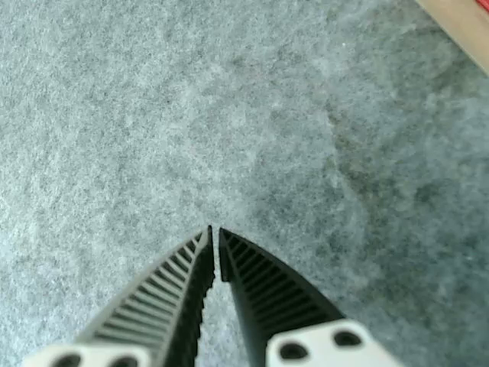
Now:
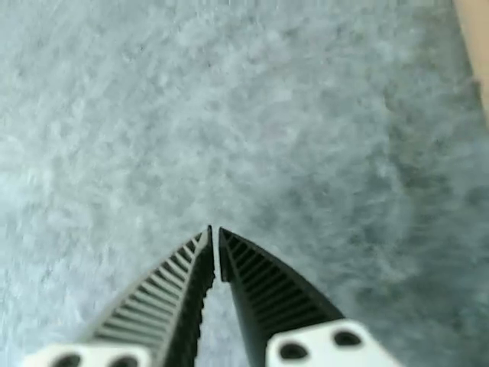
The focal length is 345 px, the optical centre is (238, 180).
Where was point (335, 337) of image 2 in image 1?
on the gripper
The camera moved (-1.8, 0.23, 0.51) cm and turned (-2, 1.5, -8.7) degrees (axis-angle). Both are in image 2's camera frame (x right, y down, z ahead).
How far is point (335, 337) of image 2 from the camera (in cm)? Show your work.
Same point in image 1: it moves with the camera, so can't triangulate
Estimated depth ≈ 7.4 cm
